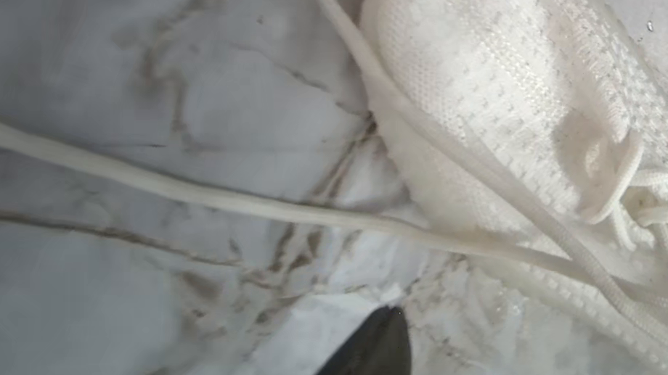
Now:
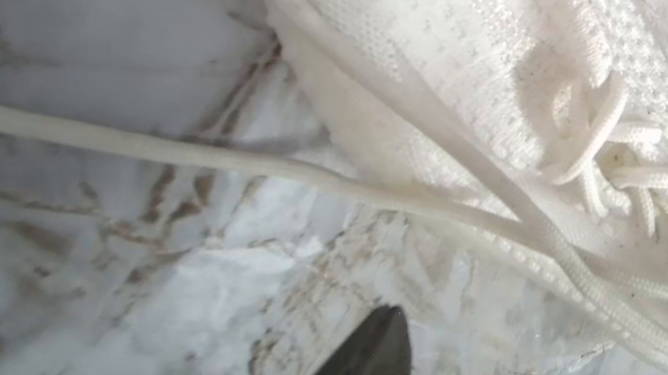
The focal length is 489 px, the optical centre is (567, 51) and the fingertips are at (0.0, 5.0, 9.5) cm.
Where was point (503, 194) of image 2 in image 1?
[550, 232]
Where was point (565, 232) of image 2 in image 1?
[602, 262]
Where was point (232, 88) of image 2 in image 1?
[337, 161]
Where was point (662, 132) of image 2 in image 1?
out of view
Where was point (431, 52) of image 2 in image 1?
[489, 122]
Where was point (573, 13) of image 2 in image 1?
[596, 85]
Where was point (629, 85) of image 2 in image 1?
[645, 140]
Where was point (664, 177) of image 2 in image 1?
out of view
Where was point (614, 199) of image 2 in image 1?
[640, 234]
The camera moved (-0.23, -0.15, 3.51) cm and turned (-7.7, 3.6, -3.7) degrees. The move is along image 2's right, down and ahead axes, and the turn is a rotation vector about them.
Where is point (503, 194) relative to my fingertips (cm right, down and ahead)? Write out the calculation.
In image 1: (550, 232)
Lens distortion: small, but non-square pixels can throw off triangulation
Depth ≈ 11.3 cm
Right of the camera ≈ -1.5 cm
Down from the camera ≈ 3.1 cm
From the fingertips = (right, down, depth) - fingertips = (-1.5, 3.1, 11.3) - (0.0, 5.0, 9.5) = (-1.5, -1.9, 1.8) cm
If I closed now, would that point be between the fingertips? no
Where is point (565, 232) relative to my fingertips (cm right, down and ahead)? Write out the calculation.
In image 1: (602, 262)
Lens distortion: small, but non-square pixels can throw off triangulation
Depth ≈ 12.3 cm
Right of the camera ≈ 0.0 cm
Down from the camera ≈ 4.3 cm
From the fingertips = (right, down, depth) - fingertips = (0.0, 4.3, 12.3) - (0.0, 5.0, 9.5) = (0.0, -0.7, 2.8) cm
If I closed now, would that point be between the fingertips? no
